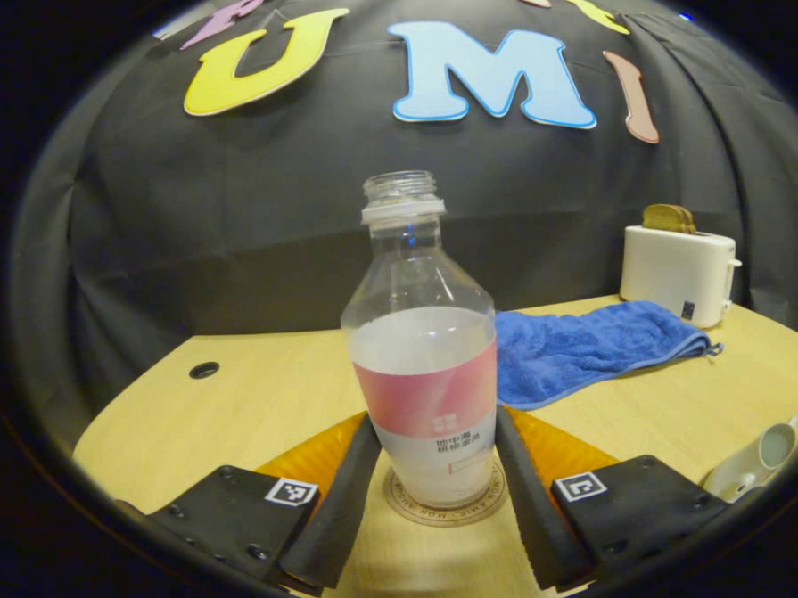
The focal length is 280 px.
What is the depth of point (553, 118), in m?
0.384
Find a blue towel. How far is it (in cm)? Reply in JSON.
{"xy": [563, 352], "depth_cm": 29.9}
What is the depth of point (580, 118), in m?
0.385
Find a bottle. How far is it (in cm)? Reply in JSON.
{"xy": [416, 321], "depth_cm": 9.2}
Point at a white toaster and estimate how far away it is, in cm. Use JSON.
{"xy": [666, 258], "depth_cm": 36.2}
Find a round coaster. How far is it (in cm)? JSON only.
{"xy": [496, 493], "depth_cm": 14.1}
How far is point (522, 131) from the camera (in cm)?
39.0
